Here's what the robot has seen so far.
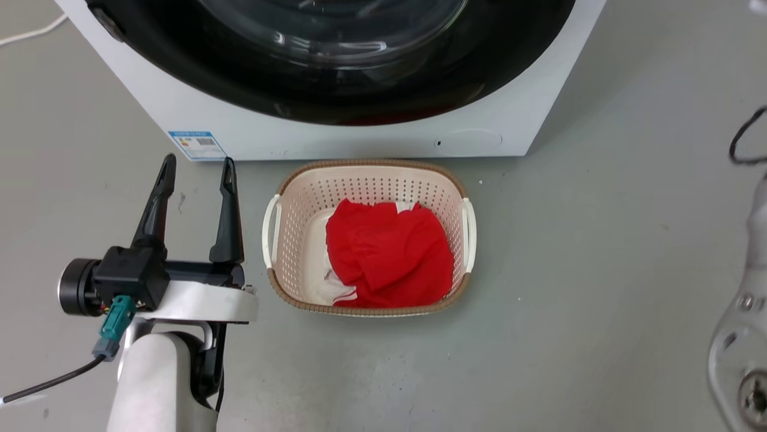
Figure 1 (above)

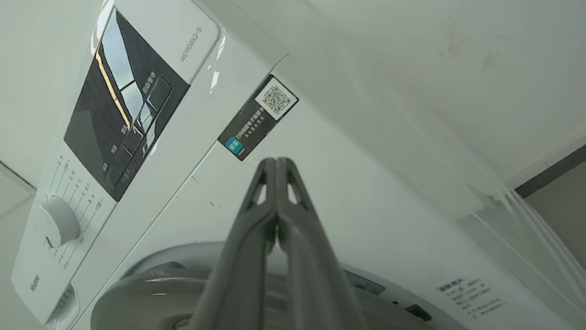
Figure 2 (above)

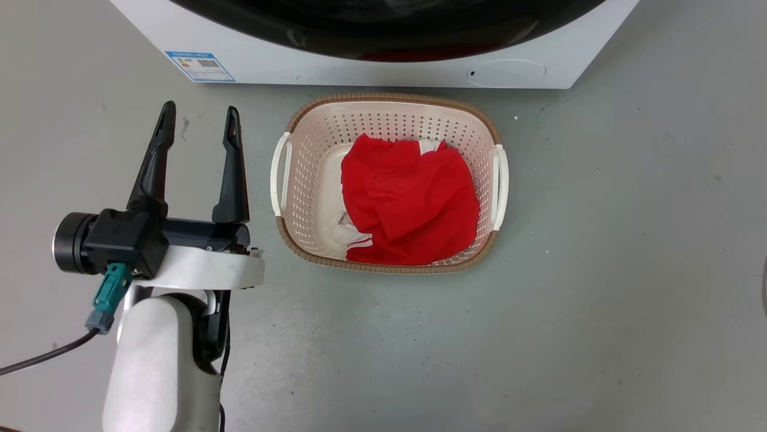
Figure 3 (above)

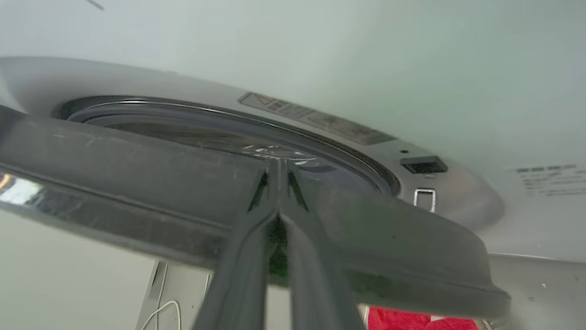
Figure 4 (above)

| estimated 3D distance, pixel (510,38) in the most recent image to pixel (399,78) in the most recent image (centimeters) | 3.1 |
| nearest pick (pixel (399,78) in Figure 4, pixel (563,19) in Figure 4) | pixel (563,19) in Figure 4 |
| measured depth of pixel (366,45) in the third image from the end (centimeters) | 70.1 |
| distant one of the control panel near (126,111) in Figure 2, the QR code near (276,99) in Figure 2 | control panel |
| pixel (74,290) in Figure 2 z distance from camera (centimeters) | 38.0 |
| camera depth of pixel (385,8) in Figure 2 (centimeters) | 66.2 |
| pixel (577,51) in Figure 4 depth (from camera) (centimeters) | 7.3 |
